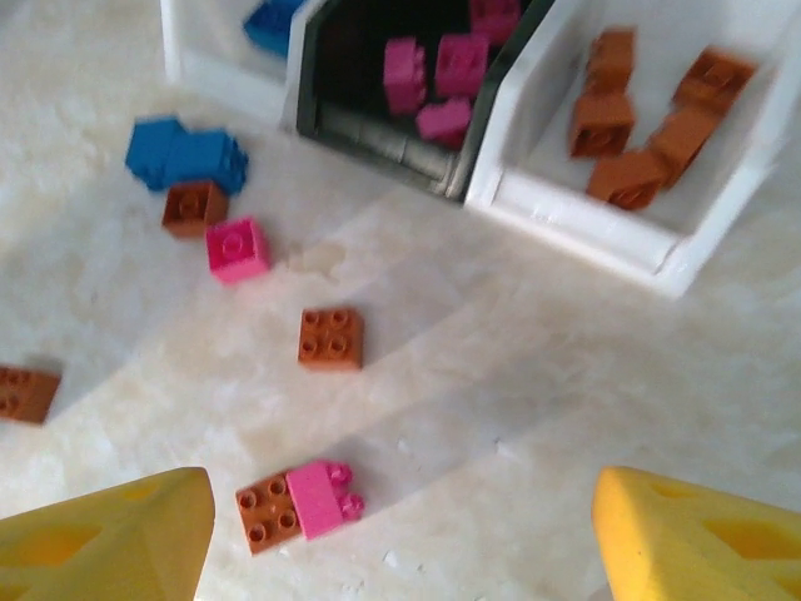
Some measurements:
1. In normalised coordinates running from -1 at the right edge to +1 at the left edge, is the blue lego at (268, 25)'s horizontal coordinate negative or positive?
positive
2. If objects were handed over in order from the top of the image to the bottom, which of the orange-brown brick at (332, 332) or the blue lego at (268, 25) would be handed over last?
the orange-brown brick
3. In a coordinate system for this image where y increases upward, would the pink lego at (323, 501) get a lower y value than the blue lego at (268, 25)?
yes
